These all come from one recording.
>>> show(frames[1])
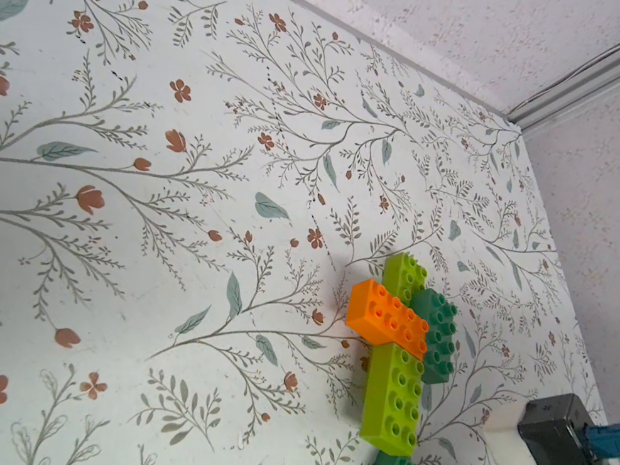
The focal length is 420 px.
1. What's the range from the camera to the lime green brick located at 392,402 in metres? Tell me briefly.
Maybe 0.283 meters.
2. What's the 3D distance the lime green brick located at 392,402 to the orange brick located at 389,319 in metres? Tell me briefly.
Just about 0.054 meters.
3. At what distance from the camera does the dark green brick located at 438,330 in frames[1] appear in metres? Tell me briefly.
The depth is 0.340 meters.
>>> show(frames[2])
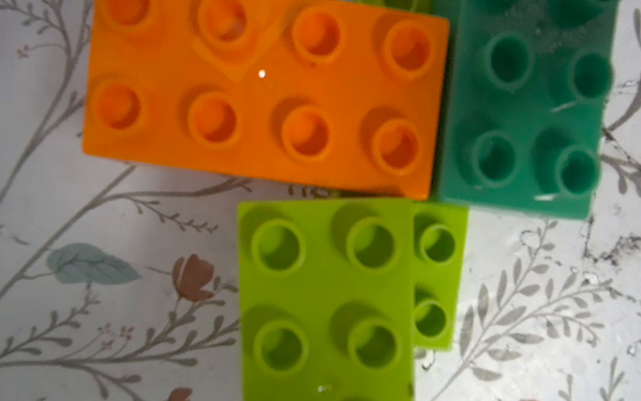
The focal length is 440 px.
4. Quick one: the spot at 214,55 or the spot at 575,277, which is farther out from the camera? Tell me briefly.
The spot at 575,277 lies farther out.
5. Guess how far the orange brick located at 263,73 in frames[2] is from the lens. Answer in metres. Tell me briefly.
The orange brick located at 263,73 in frames[2] sits about 0.084 meters away.
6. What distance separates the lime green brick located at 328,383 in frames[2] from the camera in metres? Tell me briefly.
Depth: 0.073 meters.
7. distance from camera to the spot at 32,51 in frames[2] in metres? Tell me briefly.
0.114 meters, roughly.
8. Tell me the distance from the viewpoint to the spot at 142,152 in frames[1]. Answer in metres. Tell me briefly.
The spot at 142,152 in frames[1] sits about 0.261 meters away.
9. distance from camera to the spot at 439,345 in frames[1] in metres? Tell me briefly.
Around 0.338 meters.
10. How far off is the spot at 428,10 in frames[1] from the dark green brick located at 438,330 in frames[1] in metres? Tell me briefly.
~0.392 meters
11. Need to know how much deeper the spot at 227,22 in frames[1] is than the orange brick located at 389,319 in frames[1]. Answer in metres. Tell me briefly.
That's about 0.050 meters.
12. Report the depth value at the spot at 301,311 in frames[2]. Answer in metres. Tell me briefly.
Roughly 0.074 meters.
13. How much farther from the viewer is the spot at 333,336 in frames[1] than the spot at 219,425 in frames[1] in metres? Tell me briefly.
0.081 meters, approximately.
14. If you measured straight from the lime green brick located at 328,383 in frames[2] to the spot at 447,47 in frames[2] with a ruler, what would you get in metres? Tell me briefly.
Straight line: 0.064 meters.
